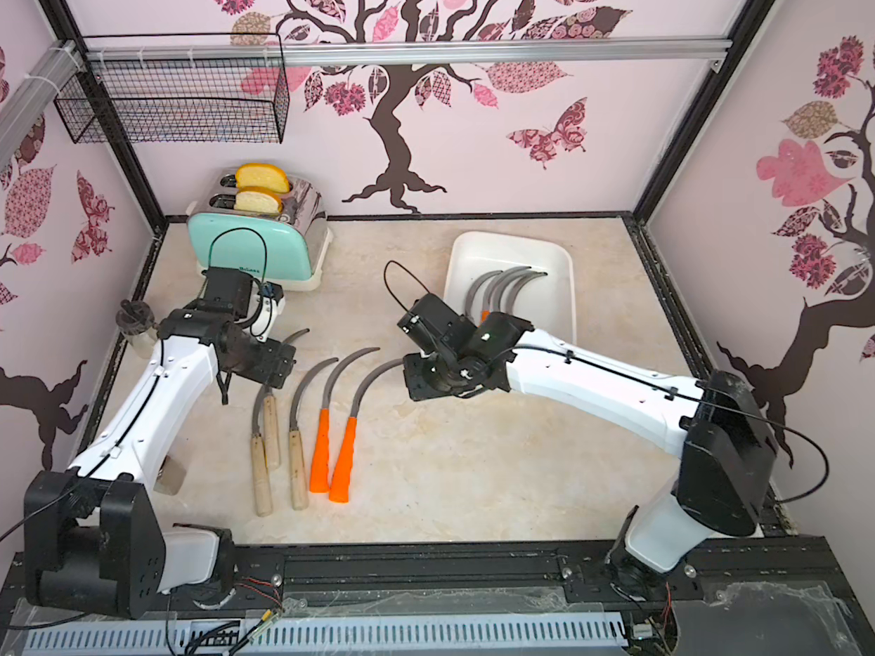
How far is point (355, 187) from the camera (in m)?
1.229
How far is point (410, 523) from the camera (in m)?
0.810
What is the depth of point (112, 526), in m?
0.402
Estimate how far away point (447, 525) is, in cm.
81.1
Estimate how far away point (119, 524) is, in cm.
40.2
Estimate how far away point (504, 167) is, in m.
1.197
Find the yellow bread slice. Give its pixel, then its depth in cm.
(254, 173), 101.7 cm
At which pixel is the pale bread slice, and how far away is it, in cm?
(256, 200), 99.8 cm
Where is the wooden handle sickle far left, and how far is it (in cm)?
(263, 486), 83.6 cm
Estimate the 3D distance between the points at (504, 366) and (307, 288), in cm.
60.5
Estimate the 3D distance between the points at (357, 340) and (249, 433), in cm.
26.6
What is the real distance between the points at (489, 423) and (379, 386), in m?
0.211
